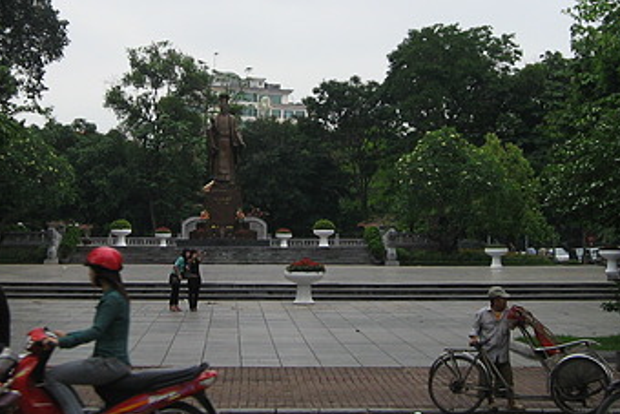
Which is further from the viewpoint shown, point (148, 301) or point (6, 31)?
point (6, 31)

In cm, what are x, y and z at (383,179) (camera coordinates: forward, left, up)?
(7360, -406, 153)

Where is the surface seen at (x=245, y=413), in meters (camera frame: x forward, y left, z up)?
(15.55, 0.76, -2.39)

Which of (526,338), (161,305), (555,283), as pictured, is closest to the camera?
(526,338)

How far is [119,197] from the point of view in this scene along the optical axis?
78.0 m

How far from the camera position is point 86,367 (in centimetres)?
957

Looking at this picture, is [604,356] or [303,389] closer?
[303,389]

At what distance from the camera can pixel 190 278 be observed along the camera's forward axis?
3253 centimetres

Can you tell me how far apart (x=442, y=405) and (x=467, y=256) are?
42.1 meters

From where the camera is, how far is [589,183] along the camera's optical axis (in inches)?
945

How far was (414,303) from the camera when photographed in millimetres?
38017

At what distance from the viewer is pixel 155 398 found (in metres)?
9.58

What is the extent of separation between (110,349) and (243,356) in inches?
477

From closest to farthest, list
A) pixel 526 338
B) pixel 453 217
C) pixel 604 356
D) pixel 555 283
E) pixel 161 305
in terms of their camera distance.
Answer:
pixel 526 338, pixel 604 356, pixel 161 305, pixel 555 283, pixel 453 217

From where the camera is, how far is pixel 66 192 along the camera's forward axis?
64877mm

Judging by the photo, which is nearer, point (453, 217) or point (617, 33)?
point (617, 33)

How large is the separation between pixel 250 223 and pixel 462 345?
39.5 m

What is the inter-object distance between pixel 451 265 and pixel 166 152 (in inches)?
1051

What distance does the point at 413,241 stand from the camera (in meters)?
63.4

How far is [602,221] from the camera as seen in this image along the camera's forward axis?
24063 mm

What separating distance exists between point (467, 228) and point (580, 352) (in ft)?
147

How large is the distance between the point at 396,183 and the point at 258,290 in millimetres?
26130

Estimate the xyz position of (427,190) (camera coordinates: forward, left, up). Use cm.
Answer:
(5913, -519, 74)
